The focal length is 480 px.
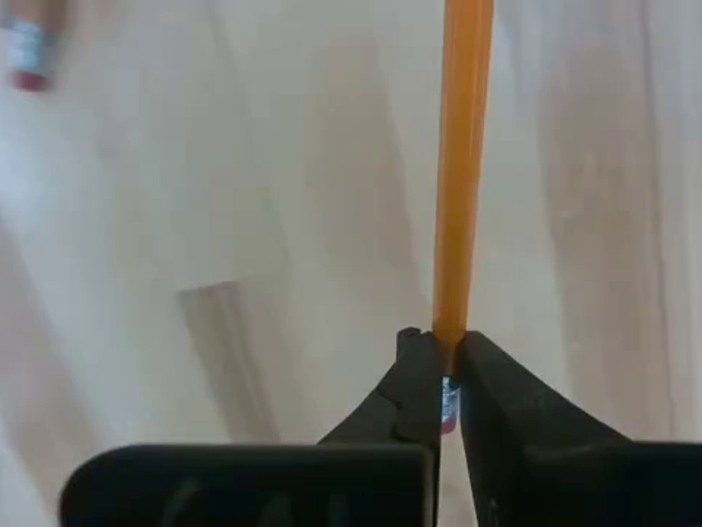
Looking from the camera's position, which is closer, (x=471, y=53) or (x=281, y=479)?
(x=281, y=479)

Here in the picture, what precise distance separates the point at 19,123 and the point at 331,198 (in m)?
0.104

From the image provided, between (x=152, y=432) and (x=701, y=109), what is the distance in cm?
22.3

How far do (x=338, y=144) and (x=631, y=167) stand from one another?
0.092 m

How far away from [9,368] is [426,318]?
0.527 ft

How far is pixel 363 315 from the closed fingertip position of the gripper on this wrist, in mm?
62

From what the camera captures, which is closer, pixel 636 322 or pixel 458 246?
pixel 458 246

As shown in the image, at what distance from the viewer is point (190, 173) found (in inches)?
6.36

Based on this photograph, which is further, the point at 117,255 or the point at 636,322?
the point at 117,255

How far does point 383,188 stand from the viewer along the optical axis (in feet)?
0.504

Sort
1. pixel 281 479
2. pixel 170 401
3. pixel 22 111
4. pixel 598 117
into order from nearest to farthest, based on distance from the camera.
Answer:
1. pixel 281 479
2. pixel 598 117
3. pixel 22 111
4. pixel 170 401

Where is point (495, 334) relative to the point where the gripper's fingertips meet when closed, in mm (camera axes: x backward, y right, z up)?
(-55, 29, -6)

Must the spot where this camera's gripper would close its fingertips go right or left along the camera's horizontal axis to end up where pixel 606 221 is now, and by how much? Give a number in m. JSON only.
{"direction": "right", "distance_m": 0.061}

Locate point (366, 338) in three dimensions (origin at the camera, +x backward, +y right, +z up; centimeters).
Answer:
(-16.9, 0.6, -2.7)

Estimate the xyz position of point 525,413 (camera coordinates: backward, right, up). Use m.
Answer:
(-0.065, 0.025, -0.021)

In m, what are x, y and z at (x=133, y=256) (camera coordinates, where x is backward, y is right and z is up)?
(-0.173, -0.075, 0.002)

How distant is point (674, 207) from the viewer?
14.1 cm

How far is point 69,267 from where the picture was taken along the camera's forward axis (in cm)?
17.8

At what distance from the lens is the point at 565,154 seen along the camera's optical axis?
0.466 ft

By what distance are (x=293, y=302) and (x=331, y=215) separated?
34 millimetres

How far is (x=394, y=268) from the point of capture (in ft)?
0.527

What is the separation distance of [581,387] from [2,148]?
214 millimetres

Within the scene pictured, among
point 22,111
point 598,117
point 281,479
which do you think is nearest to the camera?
point 281,479

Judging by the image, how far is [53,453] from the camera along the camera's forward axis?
0.668 feet

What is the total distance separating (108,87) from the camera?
0.517 ft

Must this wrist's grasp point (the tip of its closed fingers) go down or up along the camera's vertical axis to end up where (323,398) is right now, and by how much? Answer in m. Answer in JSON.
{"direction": "down", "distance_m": 0.031}

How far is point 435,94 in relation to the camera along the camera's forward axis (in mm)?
143
